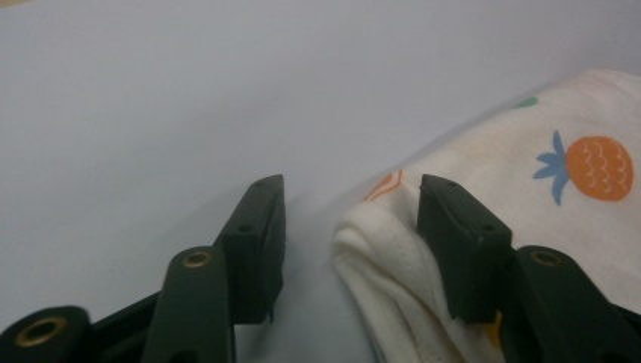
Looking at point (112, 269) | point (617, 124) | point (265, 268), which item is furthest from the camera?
point (617, 124)

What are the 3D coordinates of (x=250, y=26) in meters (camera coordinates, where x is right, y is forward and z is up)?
(-0.035, 0.163, 0.077)

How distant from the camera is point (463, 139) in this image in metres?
0.108

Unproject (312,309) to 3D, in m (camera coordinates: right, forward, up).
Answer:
(-0.003, 0.097, -0.038)

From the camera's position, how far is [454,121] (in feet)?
0.466

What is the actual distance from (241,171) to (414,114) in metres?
0.078

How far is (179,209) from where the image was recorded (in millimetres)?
109

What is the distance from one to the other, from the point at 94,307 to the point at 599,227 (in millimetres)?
150

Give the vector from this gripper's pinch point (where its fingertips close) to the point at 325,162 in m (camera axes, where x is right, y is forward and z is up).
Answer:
(-0.008, 0.011, 0.015)

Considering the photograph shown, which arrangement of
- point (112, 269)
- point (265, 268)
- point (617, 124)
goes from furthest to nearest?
point (617, 124)
point (112, 269)
point (265, 268)

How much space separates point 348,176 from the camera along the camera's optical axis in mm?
122

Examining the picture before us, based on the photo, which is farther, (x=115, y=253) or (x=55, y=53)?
(x=55, y=53)

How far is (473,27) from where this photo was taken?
18.1 cm

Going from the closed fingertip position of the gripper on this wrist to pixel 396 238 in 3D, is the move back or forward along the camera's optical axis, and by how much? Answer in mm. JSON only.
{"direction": "back", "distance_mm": 33}

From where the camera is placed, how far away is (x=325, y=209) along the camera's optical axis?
0.114 metres

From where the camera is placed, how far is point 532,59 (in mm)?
171

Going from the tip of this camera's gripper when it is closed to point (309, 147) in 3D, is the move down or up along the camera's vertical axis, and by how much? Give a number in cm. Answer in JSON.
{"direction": "up", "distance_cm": 2.1}

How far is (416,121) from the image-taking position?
140 millimetres

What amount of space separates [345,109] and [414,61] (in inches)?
2.00

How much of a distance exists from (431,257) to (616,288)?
0.059 metres

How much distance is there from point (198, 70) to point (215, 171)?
0.055 metres

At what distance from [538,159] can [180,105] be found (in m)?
0.133

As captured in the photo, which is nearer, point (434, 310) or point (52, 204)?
point (434, 310)

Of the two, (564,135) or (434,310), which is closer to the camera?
(434,310)

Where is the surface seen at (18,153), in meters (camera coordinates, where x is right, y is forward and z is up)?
(-0.106, 0.114, 0.010)

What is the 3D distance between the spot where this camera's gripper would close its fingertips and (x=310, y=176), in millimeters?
18

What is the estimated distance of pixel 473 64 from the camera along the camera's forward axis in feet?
0.538
